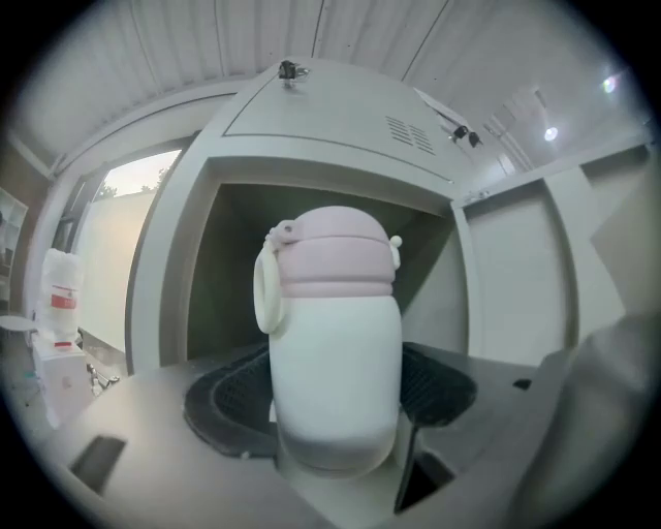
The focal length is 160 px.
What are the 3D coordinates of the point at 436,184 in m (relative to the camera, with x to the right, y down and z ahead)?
(0.109, -0.087, 0.136)

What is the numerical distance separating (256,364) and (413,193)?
0.18m

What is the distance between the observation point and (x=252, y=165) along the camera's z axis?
0.11 m

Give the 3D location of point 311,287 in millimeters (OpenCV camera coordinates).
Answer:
(-9, 8, 63)

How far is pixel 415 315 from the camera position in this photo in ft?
0.72

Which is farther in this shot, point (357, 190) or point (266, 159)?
point (357, 190)

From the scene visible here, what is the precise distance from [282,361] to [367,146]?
181 mm

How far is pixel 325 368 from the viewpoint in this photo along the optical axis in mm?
55

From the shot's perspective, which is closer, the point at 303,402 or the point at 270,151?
the point at 303,402

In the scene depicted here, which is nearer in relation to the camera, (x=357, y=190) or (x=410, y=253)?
(x=357, y=190)

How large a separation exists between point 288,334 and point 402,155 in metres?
0.19

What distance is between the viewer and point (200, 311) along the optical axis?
108 mm

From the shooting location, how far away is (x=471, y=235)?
5.07 inches

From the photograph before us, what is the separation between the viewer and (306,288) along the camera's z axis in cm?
6.3

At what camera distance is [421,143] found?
0.15 meters

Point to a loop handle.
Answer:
[261,296]

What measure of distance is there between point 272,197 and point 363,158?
9.5cm

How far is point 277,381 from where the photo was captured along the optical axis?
2.48 inches
